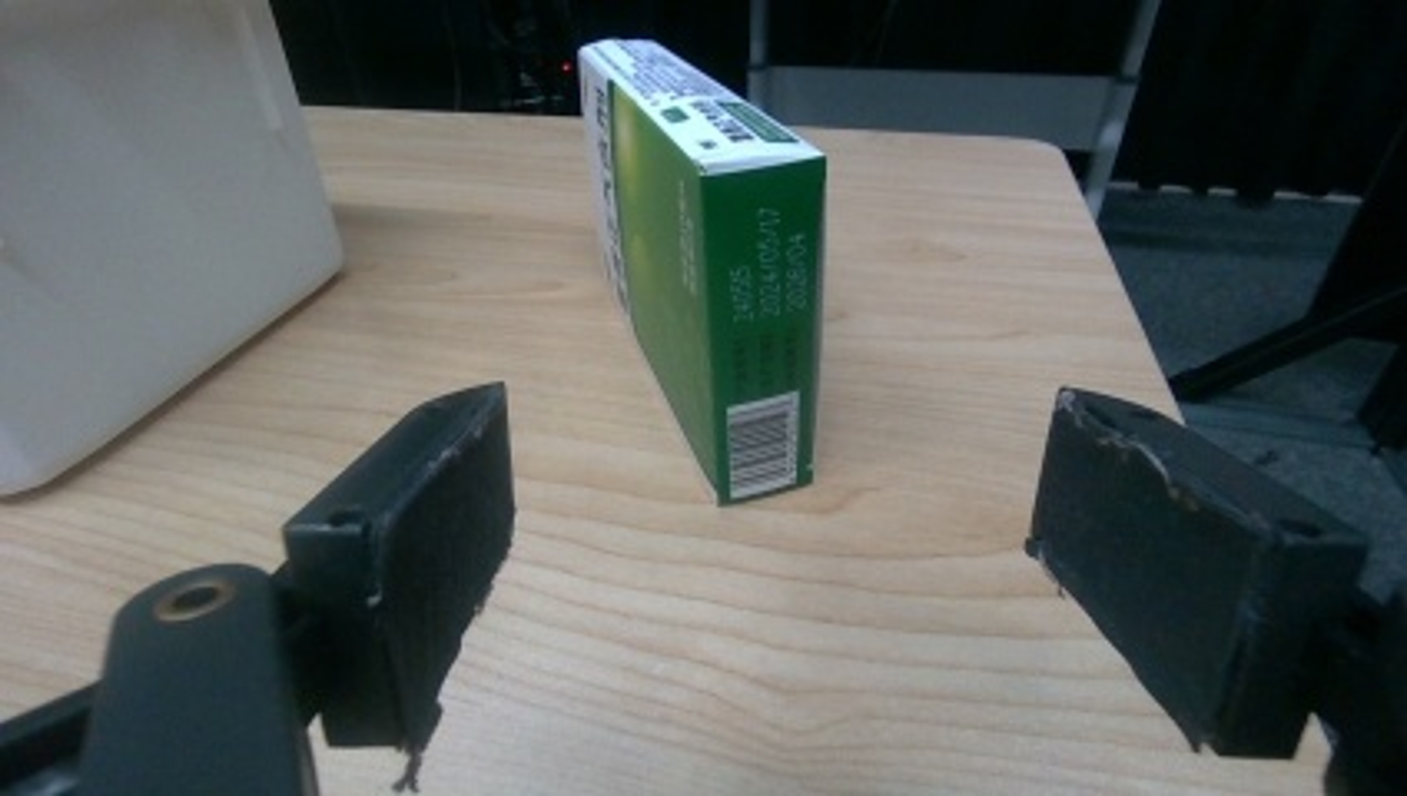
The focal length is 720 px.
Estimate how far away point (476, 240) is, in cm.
34.4
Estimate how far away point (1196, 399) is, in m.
1.220
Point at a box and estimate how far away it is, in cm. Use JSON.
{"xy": [711, 177], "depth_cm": 14.1}
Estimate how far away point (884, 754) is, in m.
0.139
